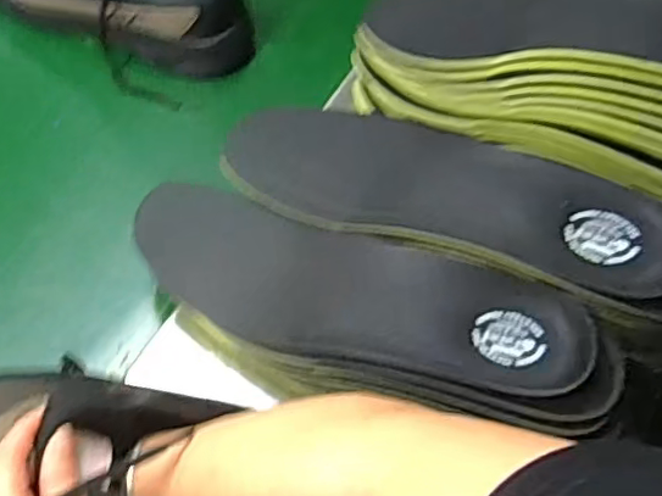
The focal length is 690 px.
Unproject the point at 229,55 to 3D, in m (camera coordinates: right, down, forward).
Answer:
(-0.101, -0.191, 0.668)

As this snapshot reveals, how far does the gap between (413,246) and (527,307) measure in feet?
0.269

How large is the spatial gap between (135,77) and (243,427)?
1.436 feet

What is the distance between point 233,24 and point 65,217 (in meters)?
0.245

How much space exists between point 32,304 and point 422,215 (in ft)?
1.091

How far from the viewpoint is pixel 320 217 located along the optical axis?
520 millimetres

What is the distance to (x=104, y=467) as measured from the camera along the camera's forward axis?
37.1 centimetres

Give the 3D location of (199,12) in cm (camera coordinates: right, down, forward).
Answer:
(-12.2, -21.7, 61.5)

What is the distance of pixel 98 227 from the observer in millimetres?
602

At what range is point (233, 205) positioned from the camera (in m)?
0.527

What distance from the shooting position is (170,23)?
62.4cm

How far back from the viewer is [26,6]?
2.165 feet

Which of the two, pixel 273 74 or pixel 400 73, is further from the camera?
pixel 273 74

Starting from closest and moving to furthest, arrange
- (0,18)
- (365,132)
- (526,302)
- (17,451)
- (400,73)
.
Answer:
(17,451), (526,302), (400,73), (365,132), (0,18)

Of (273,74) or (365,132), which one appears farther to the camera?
(273,74)

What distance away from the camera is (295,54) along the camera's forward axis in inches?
27.21

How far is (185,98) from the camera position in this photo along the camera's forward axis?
66.1cm

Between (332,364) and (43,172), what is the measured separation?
0.336 m

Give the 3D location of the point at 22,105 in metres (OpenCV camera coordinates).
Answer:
(-0.305, -0.141, 0.640)

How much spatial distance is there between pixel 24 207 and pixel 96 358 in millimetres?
160

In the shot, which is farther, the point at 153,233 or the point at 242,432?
the point at 153,233

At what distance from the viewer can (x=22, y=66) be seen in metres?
0.657

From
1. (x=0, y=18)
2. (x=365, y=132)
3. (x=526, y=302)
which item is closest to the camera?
(x=526, y=302)
